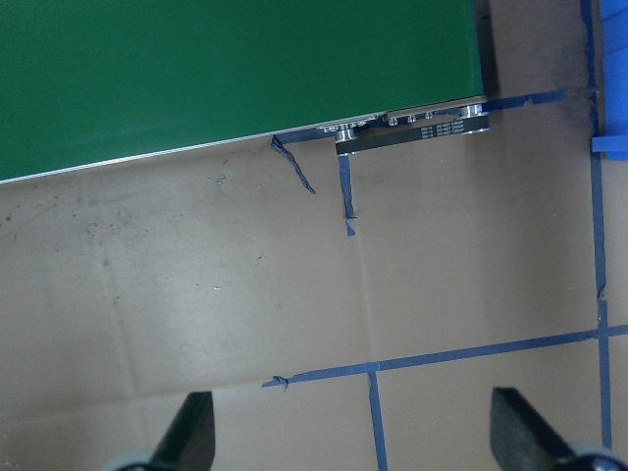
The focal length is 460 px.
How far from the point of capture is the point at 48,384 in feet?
1.541

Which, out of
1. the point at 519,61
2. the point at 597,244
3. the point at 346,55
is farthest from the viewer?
the point at 597,244

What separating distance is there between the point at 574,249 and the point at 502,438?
1.225ft

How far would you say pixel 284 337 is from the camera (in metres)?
0.462

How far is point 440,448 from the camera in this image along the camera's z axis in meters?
0.484

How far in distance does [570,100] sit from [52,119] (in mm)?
451

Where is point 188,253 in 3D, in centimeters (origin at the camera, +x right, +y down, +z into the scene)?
(-12.5, 1.8, 44.7)

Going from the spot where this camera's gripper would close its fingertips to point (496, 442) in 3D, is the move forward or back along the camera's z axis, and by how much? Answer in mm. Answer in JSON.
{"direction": "back", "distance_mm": 19}

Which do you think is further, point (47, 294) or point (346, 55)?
point (47, 294)

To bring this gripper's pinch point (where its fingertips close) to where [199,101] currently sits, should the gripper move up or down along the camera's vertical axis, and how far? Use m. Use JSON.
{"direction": "up", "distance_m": 0.162}

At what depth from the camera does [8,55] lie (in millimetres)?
349

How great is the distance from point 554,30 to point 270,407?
0.456 m

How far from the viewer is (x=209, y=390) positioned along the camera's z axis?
472 millimetres

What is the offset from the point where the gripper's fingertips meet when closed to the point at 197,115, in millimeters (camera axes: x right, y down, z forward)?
(-104, -152, 196)

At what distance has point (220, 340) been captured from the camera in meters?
0.463

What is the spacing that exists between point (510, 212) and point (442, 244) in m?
0.072

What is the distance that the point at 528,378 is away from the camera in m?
0.471

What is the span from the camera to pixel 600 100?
0.423 meters

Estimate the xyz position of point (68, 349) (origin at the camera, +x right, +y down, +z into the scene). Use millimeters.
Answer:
(-252, 116, 464)

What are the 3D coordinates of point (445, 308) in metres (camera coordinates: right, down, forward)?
(0.130, 0.073, 0.458)

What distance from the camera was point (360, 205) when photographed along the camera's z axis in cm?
44.0

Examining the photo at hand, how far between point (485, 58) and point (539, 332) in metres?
0.274

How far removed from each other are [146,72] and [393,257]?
27.3 cm

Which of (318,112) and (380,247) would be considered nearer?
(318,112)

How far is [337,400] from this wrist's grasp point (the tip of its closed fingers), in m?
0.334

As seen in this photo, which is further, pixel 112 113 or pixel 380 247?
pixel 380 247

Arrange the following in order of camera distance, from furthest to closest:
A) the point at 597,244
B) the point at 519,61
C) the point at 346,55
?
1. the point at 597,244
2. the point at 519,61
3. the point at 346,55
